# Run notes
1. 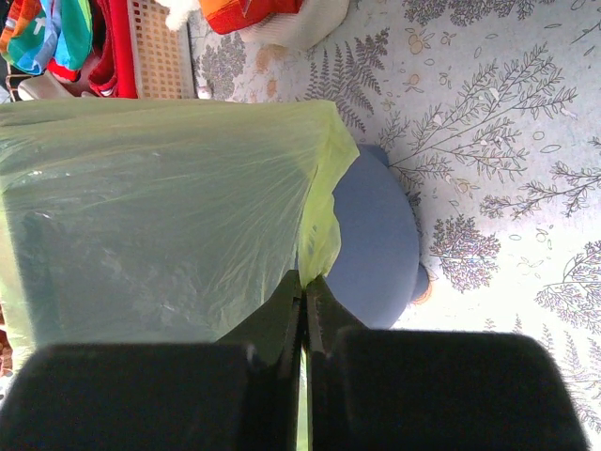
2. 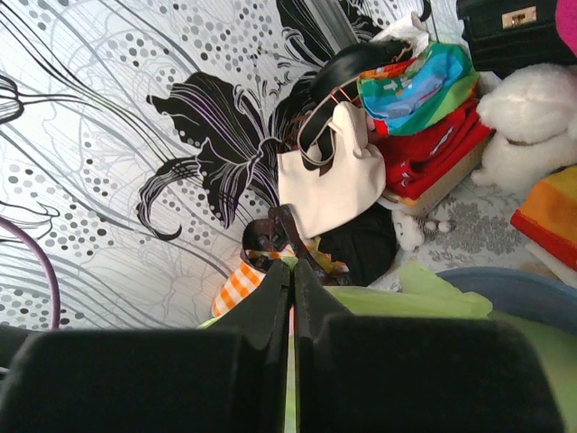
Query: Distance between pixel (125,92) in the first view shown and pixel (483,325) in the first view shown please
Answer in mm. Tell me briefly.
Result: About 534 mm, straight-line.
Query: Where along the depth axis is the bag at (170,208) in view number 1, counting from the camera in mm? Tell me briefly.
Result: About 159 mm from the camera.
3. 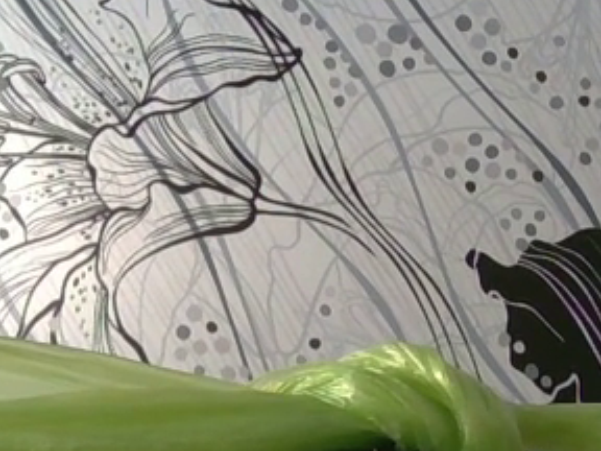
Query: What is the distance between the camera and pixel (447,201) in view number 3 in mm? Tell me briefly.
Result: 712 mm or so.
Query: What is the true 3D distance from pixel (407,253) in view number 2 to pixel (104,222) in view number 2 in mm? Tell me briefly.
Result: Somewhere around 595 mm.
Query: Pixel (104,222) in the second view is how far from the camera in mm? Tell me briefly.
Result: Roughly 676 mm from the viewpoint.
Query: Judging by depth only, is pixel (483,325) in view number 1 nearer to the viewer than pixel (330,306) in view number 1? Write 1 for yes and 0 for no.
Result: 0
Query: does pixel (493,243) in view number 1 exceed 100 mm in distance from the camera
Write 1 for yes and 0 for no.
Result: 1
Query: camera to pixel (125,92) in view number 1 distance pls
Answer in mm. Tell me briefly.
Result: It's roughly 517 mm from the lens.
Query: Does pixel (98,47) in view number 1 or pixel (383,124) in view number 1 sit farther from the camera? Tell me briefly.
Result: Pixel (98,47) in view number 1 is more distant.
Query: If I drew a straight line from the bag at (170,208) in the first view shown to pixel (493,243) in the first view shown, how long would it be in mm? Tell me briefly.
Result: ~229 mm
